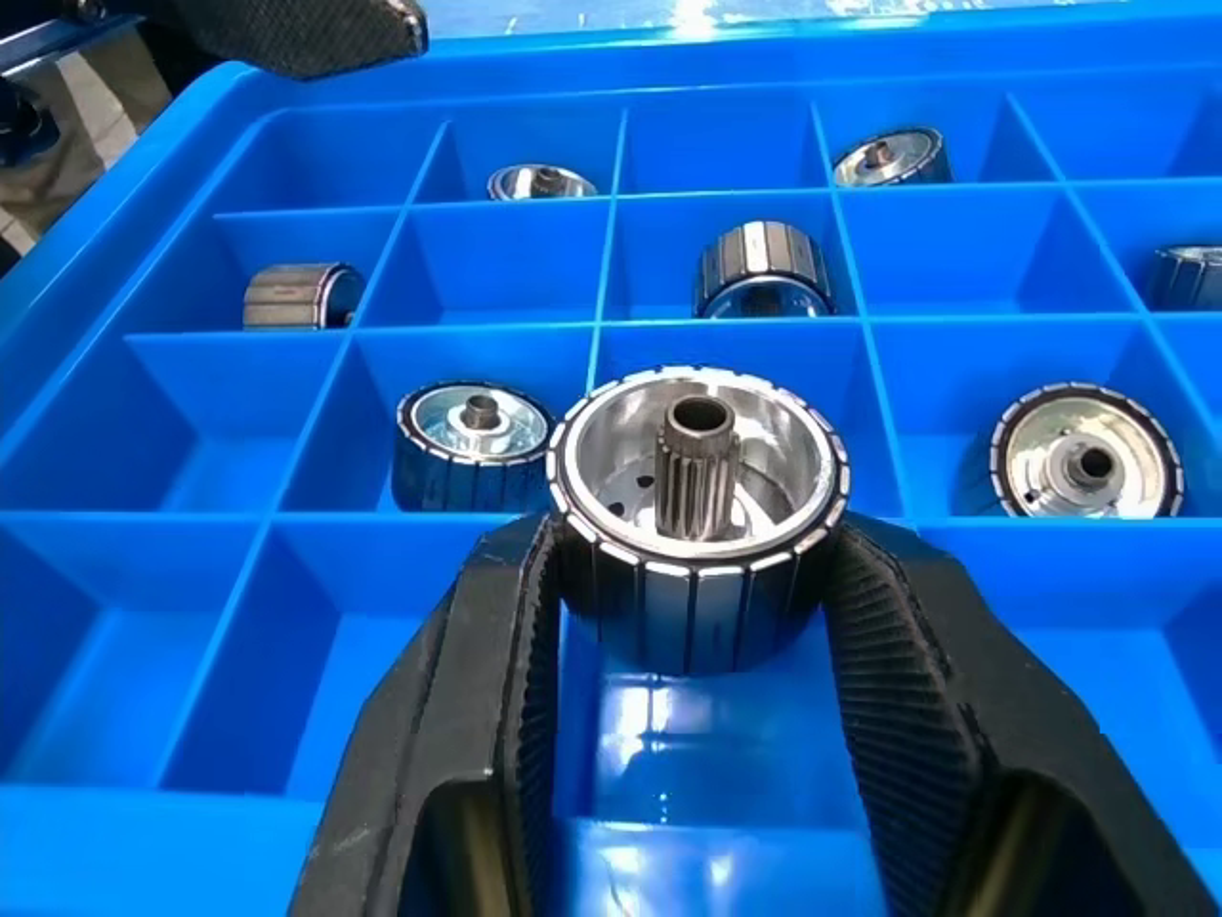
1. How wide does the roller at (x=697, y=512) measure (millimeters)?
roughly 32 mm
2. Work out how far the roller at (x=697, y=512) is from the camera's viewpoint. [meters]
Somewhere near 0.089 m.
